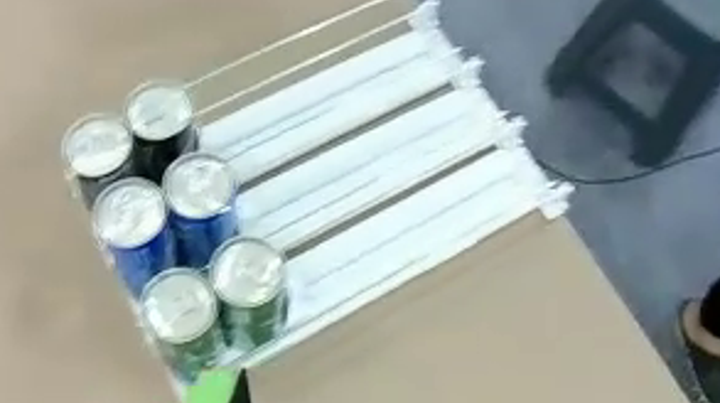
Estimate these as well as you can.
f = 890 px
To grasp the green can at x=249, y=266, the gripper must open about 0.049 meters.
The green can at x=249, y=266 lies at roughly 0.592 meters from the camera.
